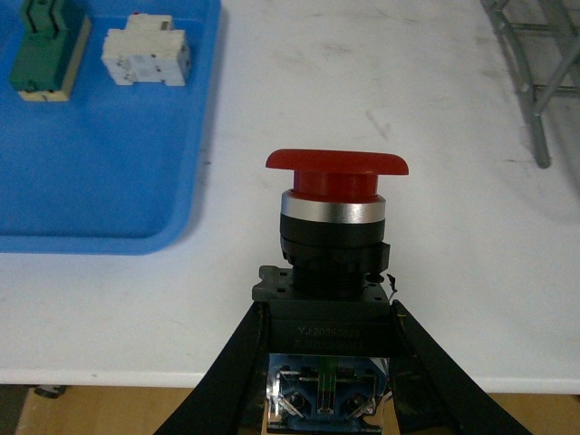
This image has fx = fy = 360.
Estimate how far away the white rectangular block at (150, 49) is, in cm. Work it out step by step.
Actual span ≈ 8.3 cm
Edges: (102, 49), (189, 50)
Span in the image = √((189 - 102)² + (50 - 49)²) = 87 px
Depth = focal length × actual span / span in the image = 360 × 8.3 / 87 = 34.3 cm
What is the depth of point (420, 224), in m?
0.324
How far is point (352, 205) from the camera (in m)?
0.089
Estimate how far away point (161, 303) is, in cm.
28.6
